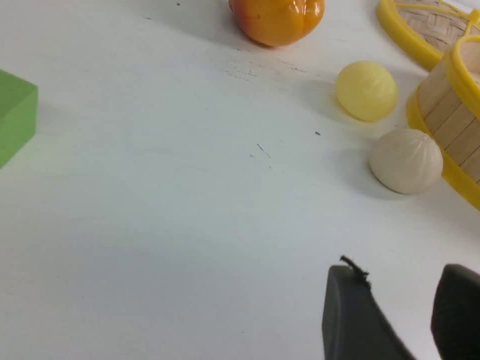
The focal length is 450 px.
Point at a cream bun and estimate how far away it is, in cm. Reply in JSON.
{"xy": [406, 161], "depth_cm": 31.6}
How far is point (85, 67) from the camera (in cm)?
31.0
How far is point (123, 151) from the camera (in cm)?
27.0
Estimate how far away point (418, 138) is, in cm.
32.0
